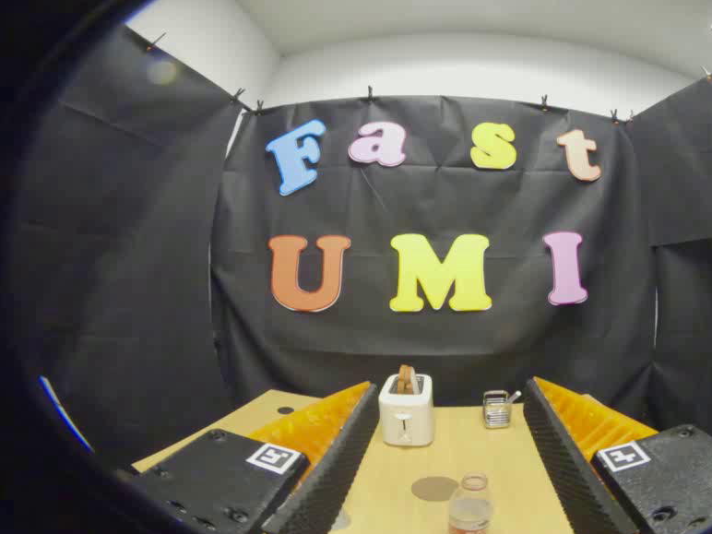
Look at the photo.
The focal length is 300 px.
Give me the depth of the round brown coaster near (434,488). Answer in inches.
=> The depth is 15.9 in.
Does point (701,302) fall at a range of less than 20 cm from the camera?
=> no
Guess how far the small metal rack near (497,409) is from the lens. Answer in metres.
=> The camera is 0.624 m from the small metal rack near (497,409).
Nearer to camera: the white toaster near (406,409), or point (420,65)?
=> I'd say the white toaster near (406,409).
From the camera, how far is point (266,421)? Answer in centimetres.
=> 73.6 cm or so.
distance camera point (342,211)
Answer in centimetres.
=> I'd say 109.2 cm.
